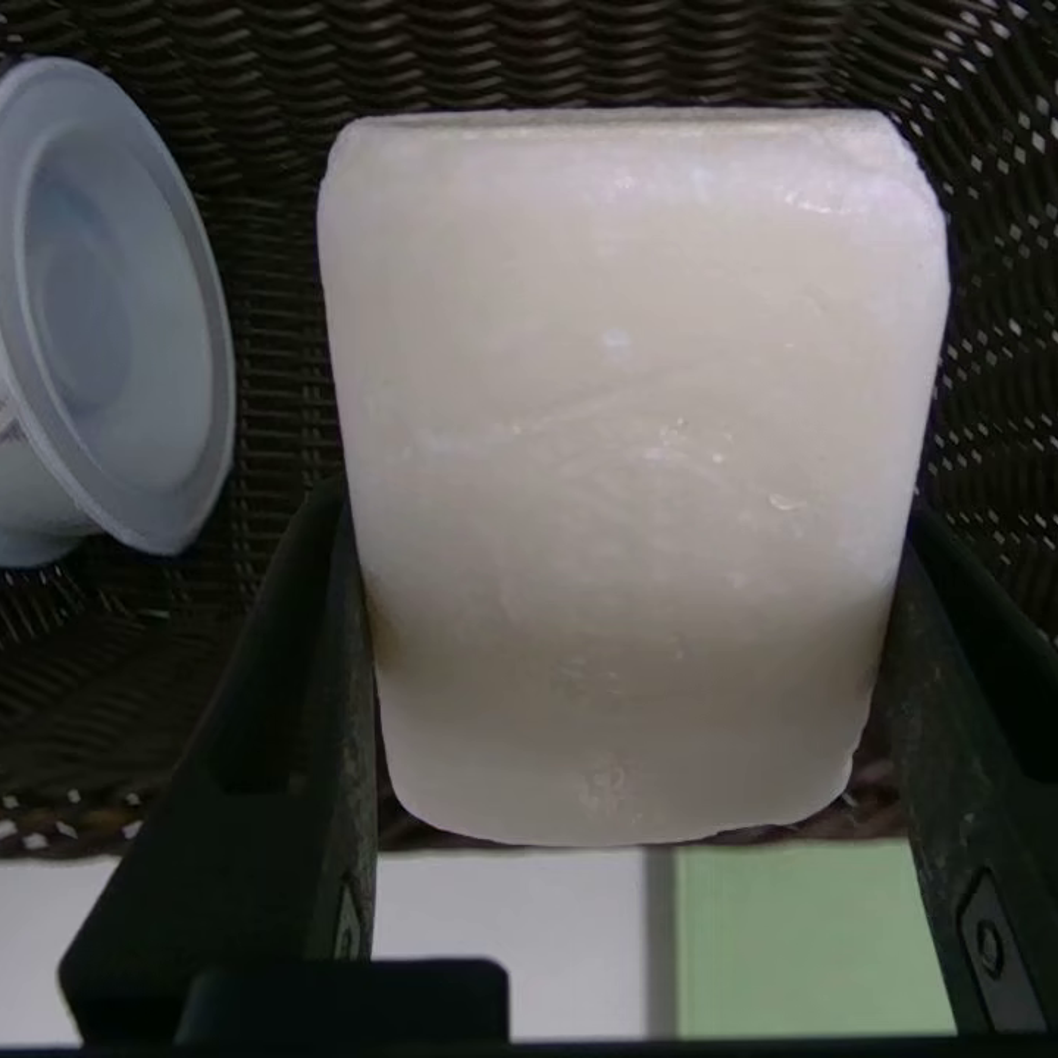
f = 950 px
Q: Find the white plastic cup in the camera frame (x forward, y right, z down) and report its coordinates in centimetres.
A: 17.0, -9.8, -3.9
